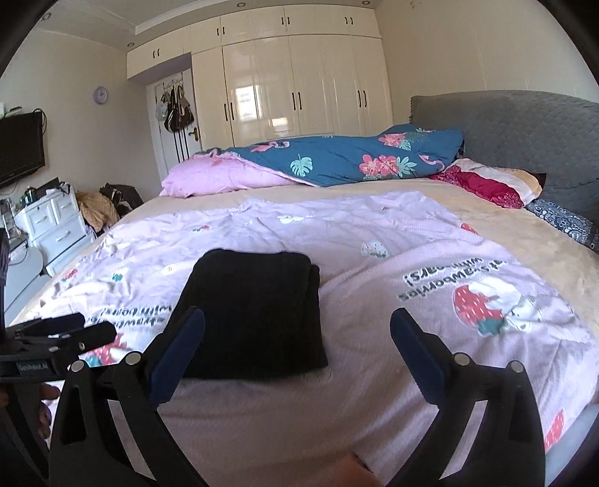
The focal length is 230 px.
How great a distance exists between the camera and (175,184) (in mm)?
1211

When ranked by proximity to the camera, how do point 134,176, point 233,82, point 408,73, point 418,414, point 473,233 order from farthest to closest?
point 134,176 > point 233,82 > point 408,73 > point 473,233 > point 418,414

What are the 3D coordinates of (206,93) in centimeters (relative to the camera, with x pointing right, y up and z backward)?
(-108.8, 182.5, -214.6)

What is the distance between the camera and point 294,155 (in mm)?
1084

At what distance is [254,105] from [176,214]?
2179mm

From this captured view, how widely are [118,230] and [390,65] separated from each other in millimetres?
3195

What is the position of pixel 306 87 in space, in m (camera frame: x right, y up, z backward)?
(0.101, 1.860, -2.223)

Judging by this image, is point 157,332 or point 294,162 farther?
point 294,162

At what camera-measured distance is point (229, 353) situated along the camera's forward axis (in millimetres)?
241

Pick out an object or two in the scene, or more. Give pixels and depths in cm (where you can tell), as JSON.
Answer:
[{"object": "wardrobe", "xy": [292, 82], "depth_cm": 218.9}, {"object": "blue floral duvet", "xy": [344, 157], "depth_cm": 100.8}, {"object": "pink pillow", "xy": [221, 180], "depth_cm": 118.7}, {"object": "grey headboard", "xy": [524, 131]}, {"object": "red cloth", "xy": [483, 184], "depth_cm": 73.7}]

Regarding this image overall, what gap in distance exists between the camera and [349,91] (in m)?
2.270

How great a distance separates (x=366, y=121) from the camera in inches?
96.91

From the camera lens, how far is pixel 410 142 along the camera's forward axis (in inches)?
40.69

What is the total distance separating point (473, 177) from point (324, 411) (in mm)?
1127

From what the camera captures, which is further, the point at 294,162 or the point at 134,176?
the point at 134,176

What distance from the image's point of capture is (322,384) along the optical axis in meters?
0.206

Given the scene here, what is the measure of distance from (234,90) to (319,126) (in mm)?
1116

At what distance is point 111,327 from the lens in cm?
12.7
